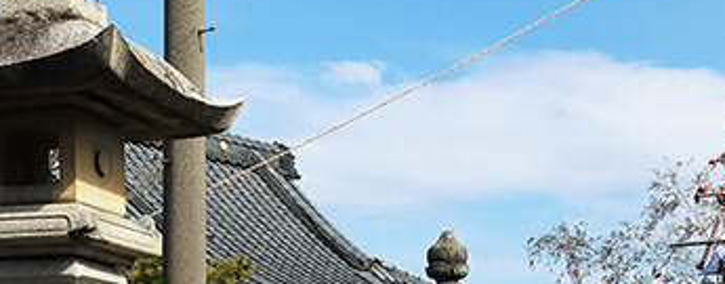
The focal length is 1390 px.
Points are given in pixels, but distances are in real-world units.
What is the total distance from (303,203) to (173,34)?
12.6 metres

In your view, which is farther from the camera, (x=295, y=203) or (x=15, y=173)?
(x=295, y=203)

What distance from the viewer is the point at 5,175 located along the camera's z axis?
5.63 meters

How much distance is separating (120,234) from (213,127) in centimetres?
66

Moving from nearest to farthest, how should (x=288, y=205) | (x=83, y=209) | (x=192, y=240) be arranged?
(x=83, y=209) < (x=192, y=240) < (x=288, y=205)

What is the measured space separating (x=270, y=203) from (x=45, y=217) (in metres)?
13.9

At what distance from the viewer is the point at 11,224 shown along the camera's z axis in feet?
17.8

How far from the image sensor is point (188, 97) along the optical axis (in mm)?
5709

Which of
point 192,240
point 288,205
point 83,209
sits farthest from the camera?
point 288,205

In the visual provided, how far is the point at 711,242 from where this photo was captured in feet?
42.2

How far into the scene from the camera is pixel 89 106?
558 centimetres

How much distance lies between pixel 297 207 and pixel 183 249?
12.4 metres

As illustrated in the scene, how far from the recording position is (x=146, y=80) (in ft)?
17.9

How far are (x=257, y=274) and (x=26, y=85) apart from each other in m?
10.2

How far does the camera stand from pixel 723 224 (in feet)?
47.7

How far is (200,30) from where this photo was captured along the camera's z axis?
6.98 metres

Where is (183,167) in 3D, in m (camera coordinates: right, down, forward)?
(-0.88, 0.12, 6.94)

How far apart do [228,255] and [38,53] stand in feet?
36.1

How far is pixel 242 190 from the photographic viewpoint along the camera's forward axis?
1912 centimetres

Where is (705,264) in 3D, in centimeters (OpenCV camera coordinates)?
(303, 108, 1217)

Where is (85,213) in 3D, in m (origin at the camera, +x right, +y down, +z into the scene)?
(-1.05, 0.27, 5.36)

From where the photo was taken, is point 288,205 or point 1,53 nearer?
point 1,53

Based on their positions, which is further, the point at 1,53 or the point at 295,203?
the point at 295,203
